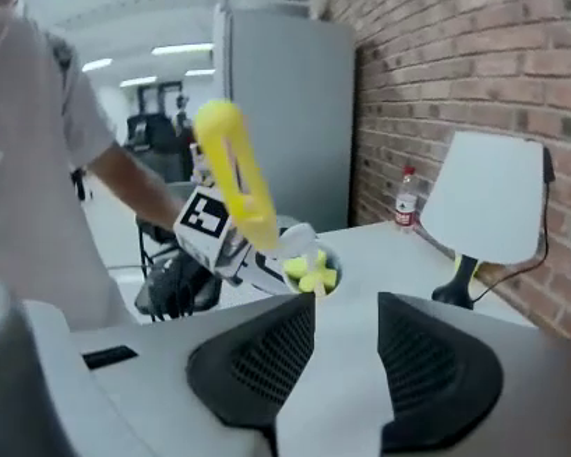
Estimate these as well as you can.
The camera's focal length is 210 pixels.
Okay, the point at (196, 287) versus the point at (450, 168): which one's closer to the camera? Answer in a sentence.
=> Between the point at (196, 287) and the point at (450, 168), the lens is nearest to the point at (450, 168).
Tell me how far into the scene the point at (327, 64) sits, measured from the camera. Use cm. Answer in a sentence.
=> Looking through the camera, the point at (327, 64) is about 66.7 centimetres away.
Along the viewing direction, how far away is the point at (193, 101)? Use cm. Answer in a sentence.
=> Looking through the camera, the point at (193, 101) is about 412.4 centimetres away.
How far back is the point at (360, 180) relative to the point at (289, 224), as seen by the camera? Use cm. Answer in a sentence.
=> The camera's distance to the point at (360, 180) is greater than its distance to the point at (289, 224) by 64.2 centimetres.
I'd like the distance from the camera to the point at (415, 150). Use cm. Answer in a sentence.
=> The point at (415, 150) lies at roughly 54.9 centimetres from the camera.
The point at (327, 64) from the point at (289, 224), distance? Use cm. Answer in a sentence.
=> The estimated distance from the point at (289, 224) to the point at (327, 64) is 73.4 centimetres.
